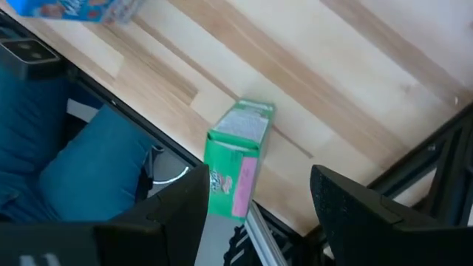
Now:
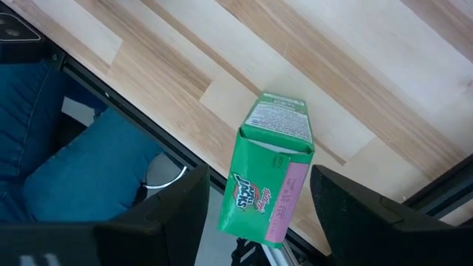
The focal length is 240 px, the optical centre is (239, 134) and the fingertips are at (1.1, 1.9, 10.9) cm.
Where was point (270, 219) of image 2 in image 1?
[234, 199]
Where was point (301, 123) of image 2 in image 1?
[260, 126]
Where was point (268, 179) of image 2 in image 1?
[229, 169]
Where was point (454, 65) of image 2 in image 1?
[394, 74]
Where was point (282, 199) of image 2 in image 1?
[241, 184]
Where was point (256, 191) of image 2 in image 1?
[221, 178]
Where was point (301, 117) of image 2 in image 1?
[262, 122]
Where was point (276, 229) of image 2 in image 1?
[239, 206]
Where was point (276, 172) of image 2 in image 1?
[234, 164]
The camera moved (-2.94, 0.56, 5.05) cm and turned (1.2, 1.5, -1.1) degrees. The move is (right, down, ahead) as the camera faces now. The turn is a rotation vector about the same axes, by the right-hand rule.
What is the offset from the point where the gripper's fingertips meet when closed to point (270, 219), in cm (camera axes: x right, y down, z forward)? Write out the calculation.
Same point in image 1: (234, 199)
Lens distortion: small
With the camera's turn undone = (234, 199) rotated by (-1.2, -1.5, 1.1) degrees = (226, 204)
Parallax in x = 226 - 270 = -44 px
Pixels from centre = 226 - 239 = -13 px
Depth = (focal length * move right - pixels from centre * move ahead) / parallax = (240 * (-2.94) - (-13) * 5.05) / (-44) = (-705.6 - (-65.65)) / (-44) = -639.95 / (-44) = 14.5 cm
Right of the camera = (x - centre x) * depth / focal length = (270 - 239) * 14.5 / 240 = 1.9 cm
Down from the camera = (y - centre y) * depth / focal length = (219 - 134) * 14.5 / 240 = 5.1 cm
From the fingertips = (right, down, depth) - fingertips = (1.9, 5.1, 14.5) - (1.1, 1.9, 10.9) = (0.8, 3.2, 3.6) cm
Between the fingers? no
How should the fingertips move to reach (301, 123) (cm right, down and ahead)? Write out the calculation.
Same point in image 1: (260, 126)
Lens distortion: small
With the camera's turn undone = (260, 126) rotated by (-1.2, -1.5, 1.1) degrees = (254, 131)
Parallax in x = 254 - 301 = -47 px
Pixels from centre = 254 - 239 = 15 px
Depth = (focal length * move right - pixels from centre * move ahead) / parallax = (240 * (-2.94) - 15 * 5.05) / (-47) = (-705.6 - 75.75) / (-47) = -781.35 / (-47) = 16.6 cm
Right of the camera = (x - centre x) * depth / focal length = (301 - 239) * 16.6 / 240 = 4.3 cm
Down from the camera = (y - centre y) * depth / focal length = (123 - 134) * 16.6 / 240 = -0.8 cm
From the fingertips = (right, down, depth) - fingertips = (4.3, -0.8, 16.6) - (1.1, 1.9, 10.9) = (3.2, -2.7, 5.7) cm
Between the fingers? no
